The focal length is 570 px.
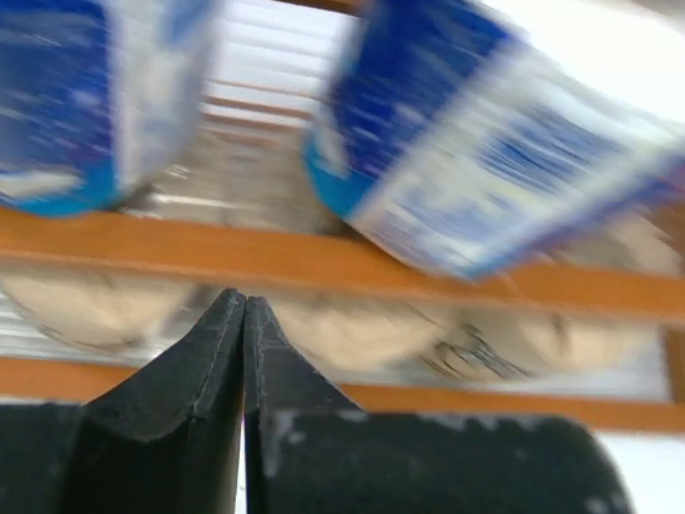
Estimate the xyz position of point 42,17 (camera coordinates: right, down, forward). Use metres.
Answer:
(-0.054, -0.043, 0.095)

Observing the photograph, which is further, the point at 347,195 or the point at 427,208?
the point at 347,195

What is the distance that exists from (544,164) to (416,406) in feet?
0.774

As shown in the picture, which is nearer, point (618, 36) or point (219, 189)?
point (618, 36)

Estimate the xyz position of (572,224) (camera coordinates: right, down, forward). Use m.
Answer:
(0.062, -0.009, 0.166)

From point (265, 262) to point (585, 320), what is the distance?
144 millimetres

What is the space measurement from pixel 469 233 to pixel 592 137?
58 millimetres

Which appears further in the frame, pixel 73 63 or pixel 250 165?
pixel 250 165

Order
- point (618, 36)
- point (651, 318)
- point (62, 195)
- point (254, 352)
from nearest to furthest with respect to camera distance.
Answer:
point (254, 352)
point (618, 36)
point (62, 195)
point (651, 318)

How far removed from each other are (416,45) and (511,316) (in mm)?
155

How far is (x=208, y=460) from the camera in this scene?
76mm

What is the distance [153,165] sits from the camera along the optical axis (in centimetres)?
18.5

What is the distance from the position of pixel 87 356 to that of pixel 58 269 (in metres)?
0.122

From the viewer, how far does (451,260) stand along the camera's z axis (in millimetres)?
201

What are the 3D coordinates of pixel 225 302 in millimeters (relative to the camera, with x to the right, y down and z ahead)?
(-27, 11, 130)

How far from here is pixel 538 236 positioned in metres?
0.175

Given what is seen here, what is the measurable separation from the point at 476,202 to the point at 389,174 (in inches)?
1.04

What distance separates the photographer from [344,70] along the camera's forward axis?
0.170 m

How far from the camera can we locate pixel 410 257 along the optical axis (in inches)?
8.15

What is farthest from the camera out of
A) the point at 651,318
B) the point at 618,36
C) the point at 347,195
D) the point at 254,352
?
the point at 651,318

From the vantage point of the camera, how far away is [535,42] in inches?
4.59

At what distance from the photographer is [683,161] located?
130 mm

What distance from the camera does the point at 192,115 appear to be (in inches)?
7.07
